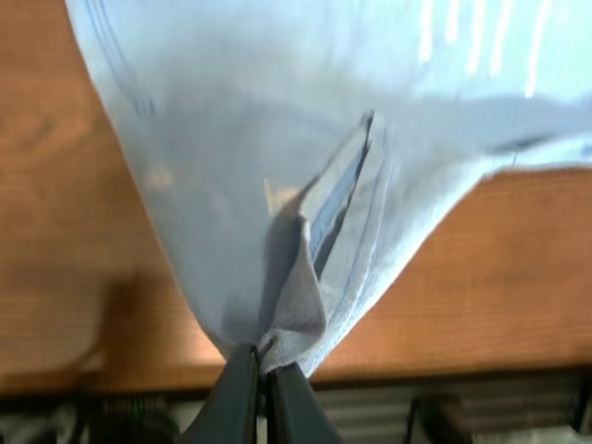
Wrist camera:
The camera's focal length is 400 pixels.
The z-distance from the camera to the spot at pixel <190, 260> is 29 centimetres.
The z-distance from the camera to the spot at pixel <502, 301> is 37 centimetres.
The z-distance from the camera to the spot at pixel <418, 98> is 30 centimetres.
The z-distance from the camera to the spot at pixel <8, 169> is 24 centimetres.
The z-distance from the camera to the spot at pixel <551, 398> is 39 centimetres.
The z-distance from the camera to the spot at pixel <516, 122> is 33 centimetres.
